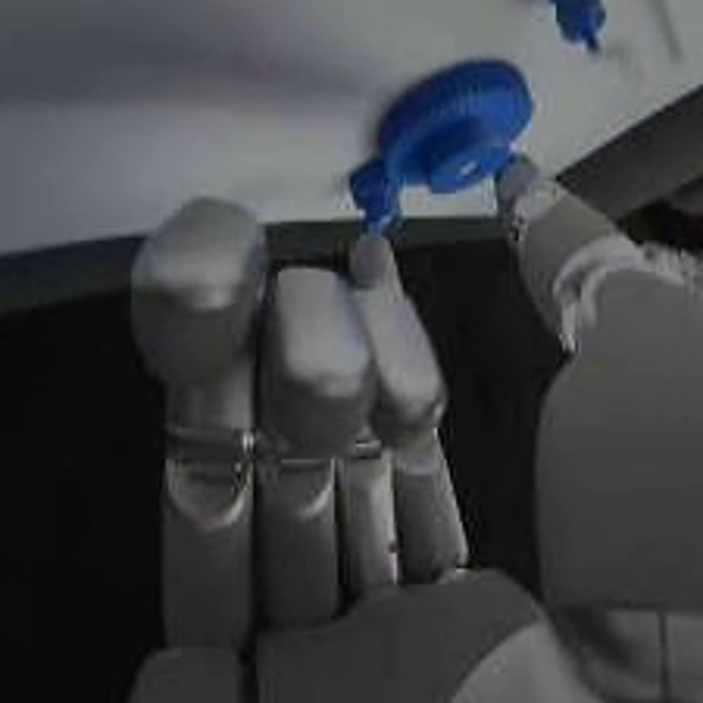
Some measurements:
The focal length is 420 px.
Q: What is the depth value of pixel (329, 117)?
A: It's 12.9 centimetres away.
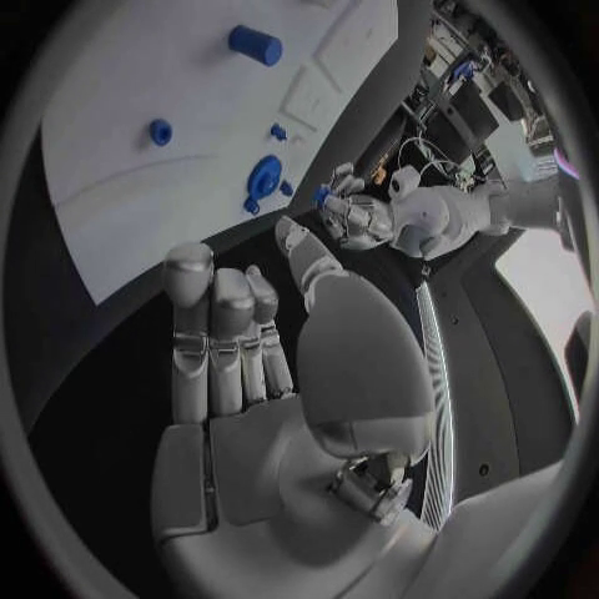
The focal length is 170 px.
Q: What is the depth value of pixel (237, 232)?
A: It's 30.4 centimetres away.
